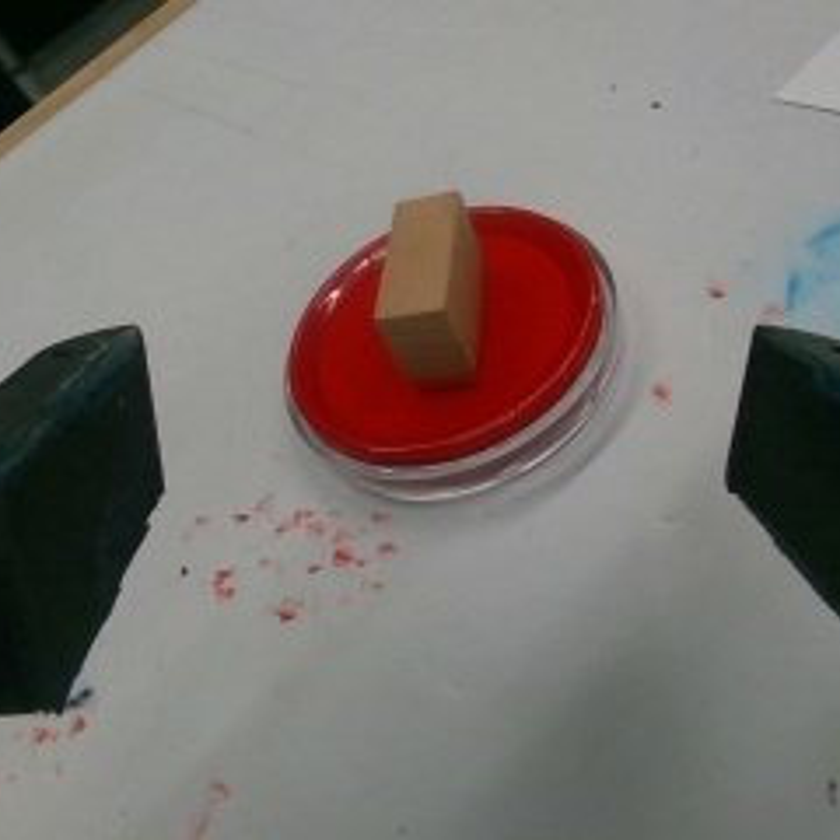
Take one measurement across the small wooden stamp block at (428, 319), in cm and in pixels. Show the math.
Actual size ≈ 4.1 cm
Endpoints: (428, 197), (428, 386)
Size in the image = 386 - 197 = 189 px
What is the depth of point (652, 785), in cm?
12.0
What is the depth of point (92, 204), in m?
0.314
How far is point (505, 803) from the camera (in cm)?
12.6
